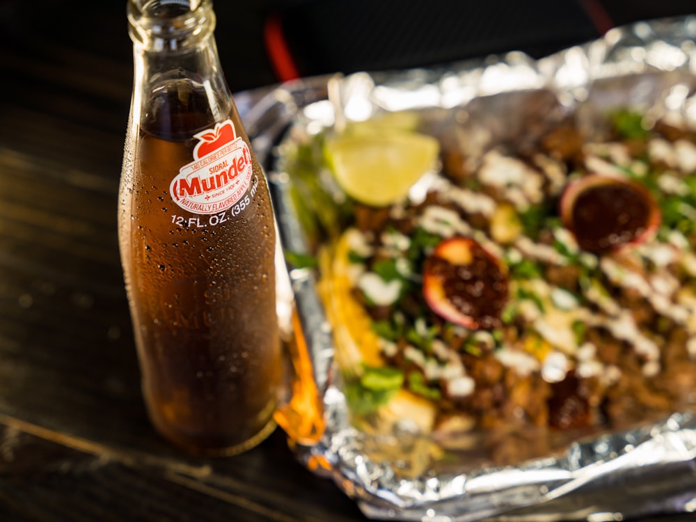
Along the viewing direction, how far away is point (475, 273)?
[1] 50.1cm
[2] 102.7cm
Answer: 1
Which sits closer to the camera, the lime wedge @ (381, 164) or point (196, 438), in this frame?
[1] point (196, 438)
[2] the lime wedge @ (381, 164)
Answer: 1
How far does the sliced radish with dark filling @ (609, 213) lie from the point of view of this shot?
[1] 54.4cm
[2] 116.1cm
Answer: 1
What's the distance to point (557, 19) from the camera position?
[1] 60.9cm
[2] 447.0cm
[3] 230.0cm
[4] 118.3cm
Answer: 1
